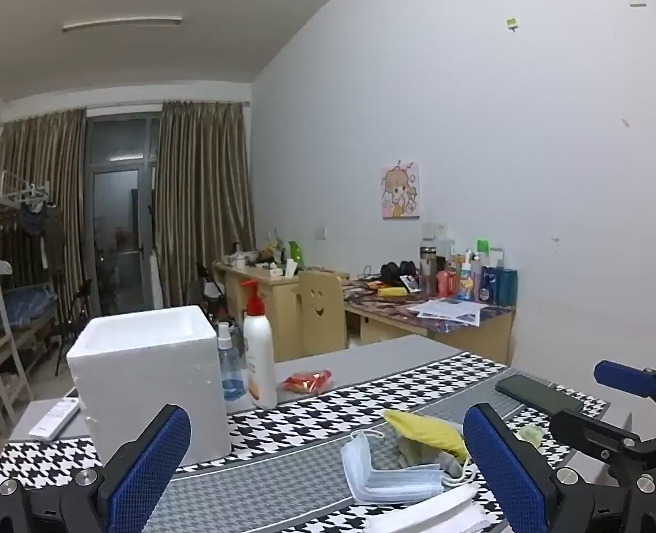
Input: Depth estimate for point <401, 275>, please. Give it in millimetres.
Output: about 1567 millimetres
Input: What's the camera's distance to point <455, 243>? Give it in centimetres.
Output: about 149.1 centimetres
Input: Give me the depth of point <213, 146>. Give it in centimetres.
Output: about 371.1 centimetres
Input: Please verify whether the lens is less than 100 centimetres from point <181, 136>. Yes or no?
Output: no
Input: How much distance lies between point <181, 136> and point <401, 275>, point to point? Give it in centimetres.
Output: about 329.5 centimetres
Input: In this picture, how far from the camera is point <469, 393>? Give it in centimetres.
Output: about 49.6 centimetres
